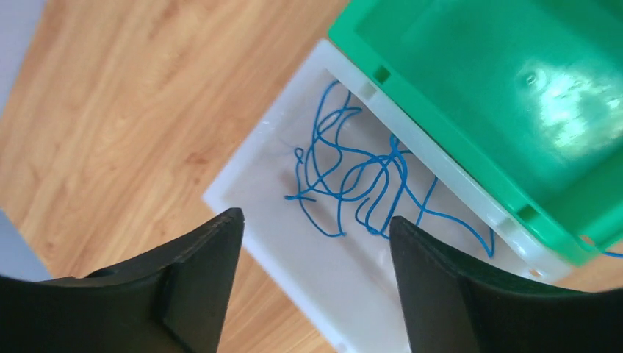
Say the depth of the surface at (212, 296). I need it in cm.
11.0
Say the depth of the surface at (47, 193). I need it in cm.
38.1
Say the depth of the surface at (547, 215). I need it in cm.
13.5
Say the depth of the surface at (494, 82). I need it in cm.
19.9
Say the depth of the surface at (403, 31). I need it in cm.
20.6
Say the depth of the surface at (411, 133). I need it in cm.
14.9
